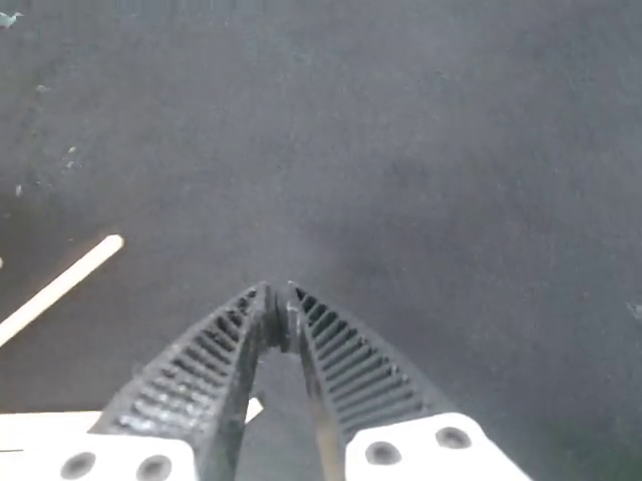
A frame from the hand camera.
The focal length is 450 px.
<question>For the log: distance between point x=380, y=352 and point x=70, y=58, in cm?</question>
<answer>Roughly 17.2 centimetres.</answer>
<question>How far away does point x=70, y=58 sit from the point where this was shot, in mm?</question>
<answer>Point x=70, y=58 sits about 185 millimetres away.</answer>
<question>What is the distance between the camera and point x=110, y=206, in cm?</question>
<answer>It's about 17.3 centimetres away.</answer>
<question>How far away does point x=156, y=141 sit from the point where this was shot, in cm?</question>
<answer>That's 17.6 centimetres.</answer>
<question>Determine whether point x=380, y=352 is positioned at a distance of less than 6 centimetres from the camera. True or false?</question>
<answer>false</answer>
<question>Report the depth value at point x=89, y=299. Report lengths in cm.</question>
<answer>The camera is 16.8 centimetres from point x=89, y=299.</answer>
